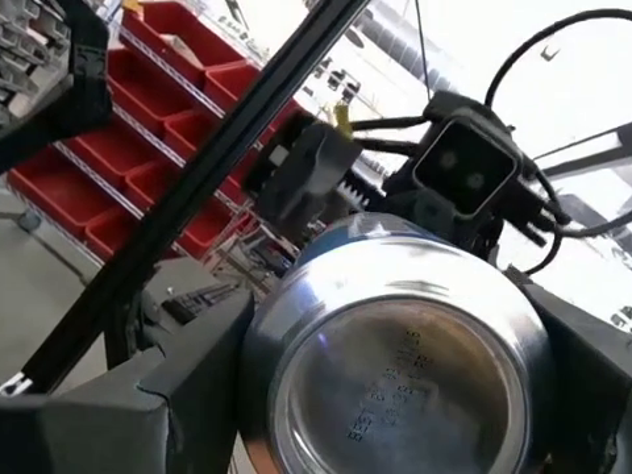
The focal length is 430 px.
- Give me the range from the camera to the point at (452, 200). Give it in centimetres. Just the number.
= 24.2
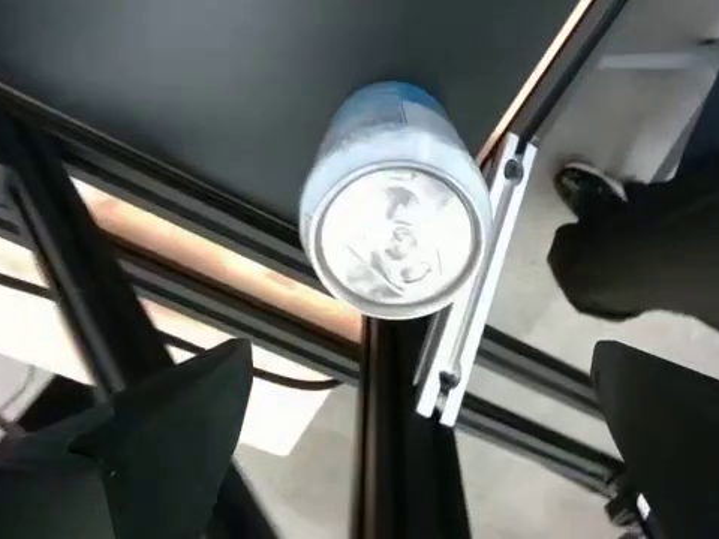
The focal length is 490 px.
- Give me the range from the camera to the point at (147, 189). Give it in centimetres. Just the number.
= 24.6
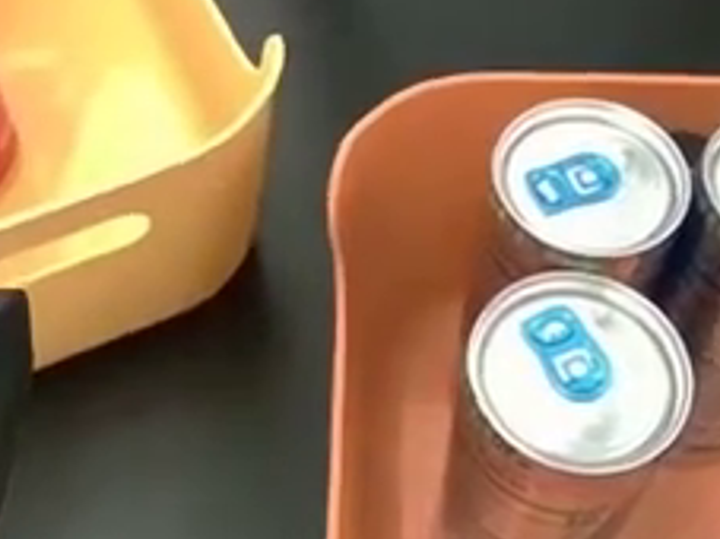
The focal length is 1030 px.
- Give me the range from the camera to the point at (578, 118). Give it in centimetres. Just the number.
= 28.9
